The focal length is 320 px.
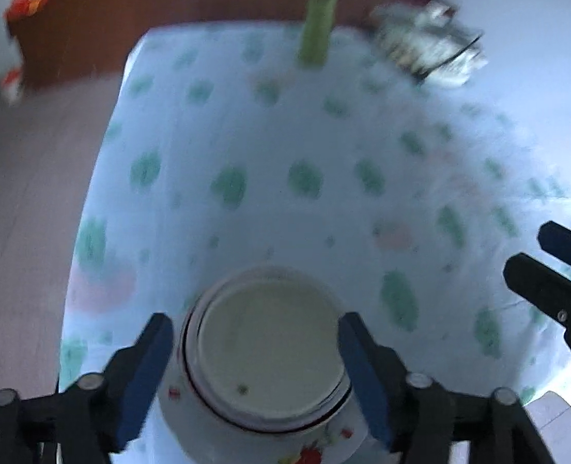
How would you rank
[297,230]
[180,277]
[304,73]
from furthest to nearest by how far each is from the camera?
[304,73] > [297,230] > [180,277]

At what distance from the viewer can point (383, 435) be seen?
0.07 m

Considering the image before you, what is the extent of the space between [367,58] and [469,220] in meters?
0.49

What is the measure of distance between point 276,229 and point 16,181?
1.89 m

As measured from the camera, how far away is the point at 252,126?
1.510 ft

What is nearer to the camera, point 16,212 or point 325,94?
point 325,94

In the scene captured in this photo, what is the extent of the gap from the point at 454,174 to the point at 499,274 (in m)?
0.18

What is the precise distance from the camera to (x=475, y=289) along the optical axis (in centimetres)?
34.2

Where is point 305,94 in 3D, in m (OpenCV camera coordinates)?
(0.039, -0.245, 0.529)

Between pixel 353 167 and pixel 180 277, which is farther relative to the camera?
pixel 353 167

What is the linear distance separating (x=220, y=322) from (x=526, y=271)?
0.620 feet

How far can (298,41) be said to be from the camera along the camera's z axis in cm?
68.9

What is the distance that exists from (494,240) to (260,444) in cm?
40.6

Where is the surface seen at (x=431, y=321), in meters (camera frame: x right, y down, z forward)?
(0.162, 0.097, 0.313)

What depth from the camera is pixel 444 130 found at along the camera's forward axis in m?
0.53

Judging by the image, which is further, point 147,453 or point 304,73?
point 304,73

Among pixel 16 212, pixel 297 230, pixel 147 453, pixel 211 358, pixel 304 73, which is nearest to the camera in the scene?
pixel 211 358

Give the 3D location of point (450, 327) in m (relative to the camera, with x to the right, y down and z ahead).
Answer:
(0.189, 0.106, 0.311)

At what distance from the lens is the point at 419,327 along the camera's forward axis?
0.31m

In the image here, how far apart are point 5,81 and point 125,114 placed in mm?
2682

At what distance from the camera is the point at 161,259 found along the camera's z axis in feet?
1.05

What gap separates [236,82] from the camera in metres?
0.54

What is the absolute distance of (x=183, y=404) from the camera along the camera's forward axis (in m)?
0.21
